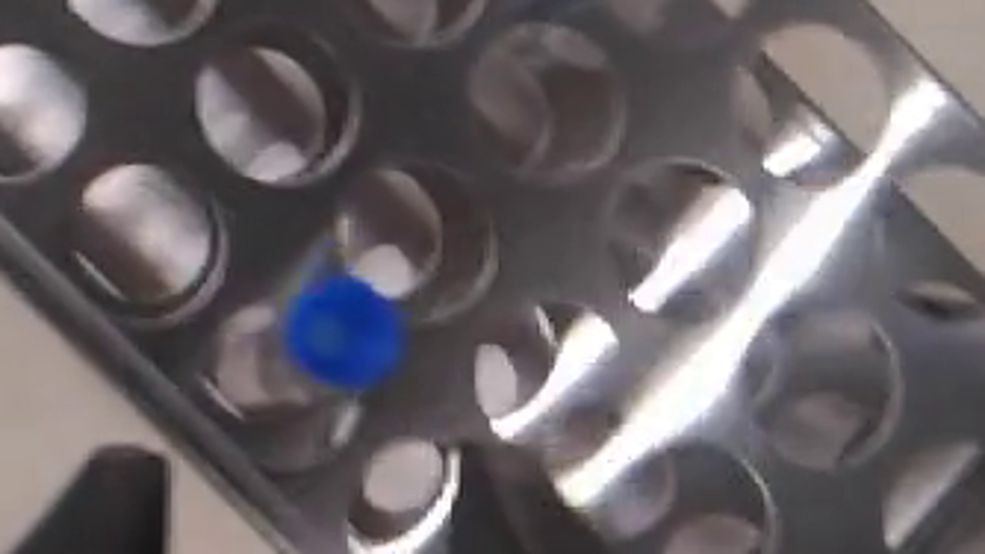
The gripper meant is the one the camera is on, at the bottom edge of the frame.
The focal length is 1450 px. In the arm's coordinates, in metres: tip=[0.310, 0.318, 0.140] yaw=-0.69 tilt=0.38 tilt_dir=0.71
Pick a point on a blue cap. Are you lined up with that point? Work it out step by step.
Blue cap: pixel (346, 331)
Where the gripper would land: (269, 415)
Error right in the picture ≈ 0.006 m
Error up in the picture ≈ 0.015 m
Picture right, in the arm's axes = (cos(yaw), sin(yaw)) = (cos(-0.69), sin(-0.69)) = (0.771, -0.637)
Picture up, in the arm's axes = (-sin(yaw), cos(yaw)) = (0.637, 0.771)
Move = error right · picture right + error up · picture up = 0.006 · (0.771, -0.637) + 0.015 · (0.637, 0.771) = (0.014, 0.008) m
New position = tip + move = (0.310, 0.318) + (0.014, 0.008) = (0.324, 0.326) m
Length of the move = √(0.014² + 0.008²) = 0.016 m
Lined up (within 0.02 m)? 0.016 < 0.02, so yes
